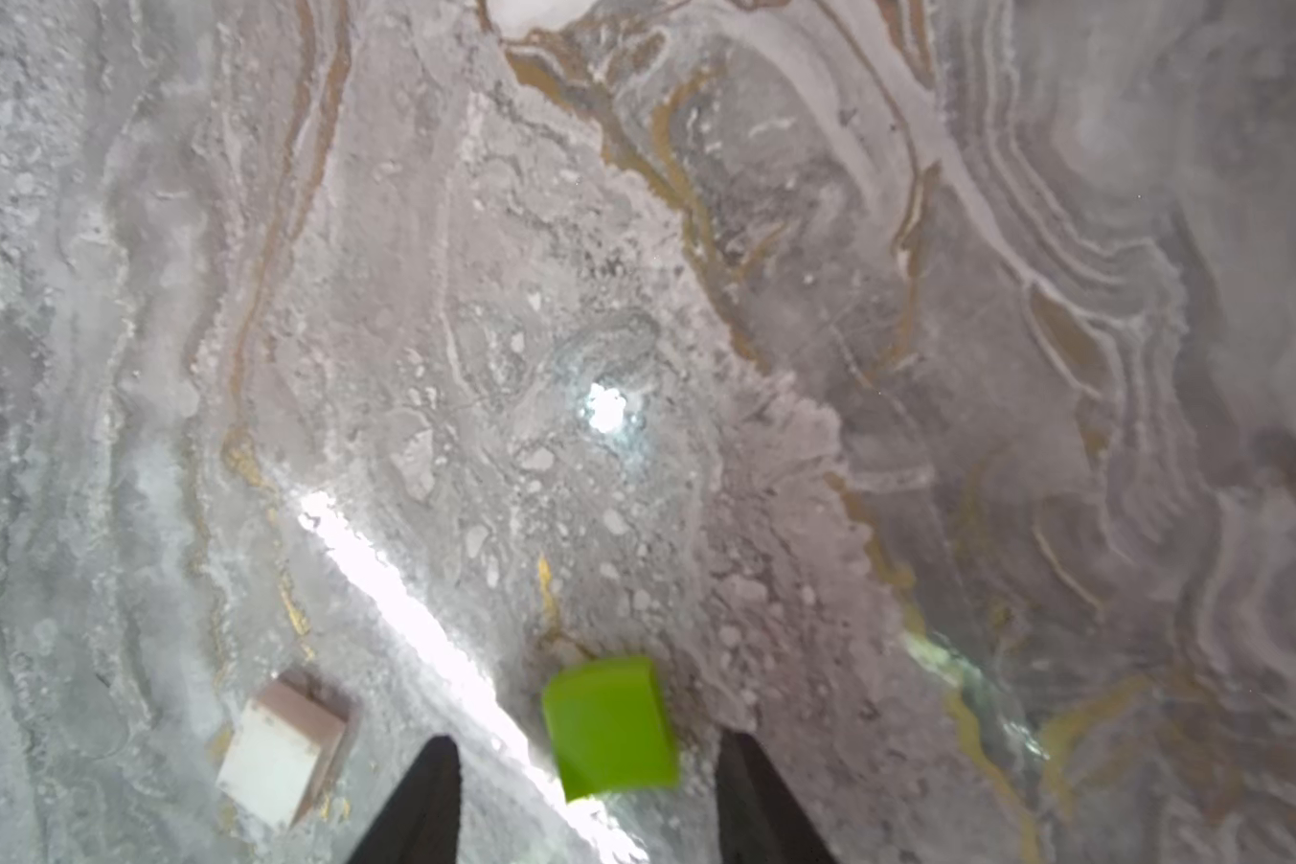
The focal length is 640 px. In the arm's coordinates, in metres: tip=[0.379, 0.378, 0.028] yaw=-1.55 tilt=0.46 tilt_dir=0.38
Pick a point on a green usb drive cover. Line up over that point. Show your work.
Green usb drive cover: pixel (607, 724)
Going straight down, the gripper lands at: (590, 758)
Gap right in the image ≈ 0.002 m
Gap up in the image ≈ 0.005 m
Image right, in the arm's axes = (cos(yaw), sin(yaw)) = (cos(-1.55), sin(-1.55)) = (0.021, -1.000)
Image up, in the arm's axes = (-sin(yaw), cos(yaw)) = (1.000, 0.021)
Move = gap right * image right + gap up * image up = 0.002 * (0.021, -1.000) + 0.005 * (1.000, 0.021) = (0.005, -0.002) m
New position = tip + move = (0.379, 0.378) + (0.005, -0.002) = (0.384, 0.376) m
Distance to move = sqrt(0.005^2 + (-0.002)^2) = 0.005 m
Lined up to begin with (within 0.02 m)? 0.005 < 0.02, so yes
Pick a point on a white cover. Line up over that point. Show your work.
White cover: pixel (284, 753)
Going straight down, the gripper lands at: (590, 758)
Gap right in the image ≈ -0.053 m
Gap up in the image ≈ -0.006 m
Image right, in the arm's axes = (cos(yaw), sin(yaw)) = (cos(-1.55), sin(-1.55)) = (0.021, -1.000)
Image up, in the arm's axes = (-sin(yaw), cos(yaw)) = (1.000, 0.021)
Move = gap right * image right + gap up * image up = -0.053 * (0.021, -1.000) + (-0.006) * (1.000, 0.021) = (-0.007, 0.053) m
New position = tip + move = (0.379, 0.378) + (-0.007, 0.053) = (0.372, 0.431) m
Distance to move = sqrt((-0.007)^2 + 0.053^2) = 0.053 m
Lined up to begin with (within 0.02 m)? 0.053 >= 0.02, so no
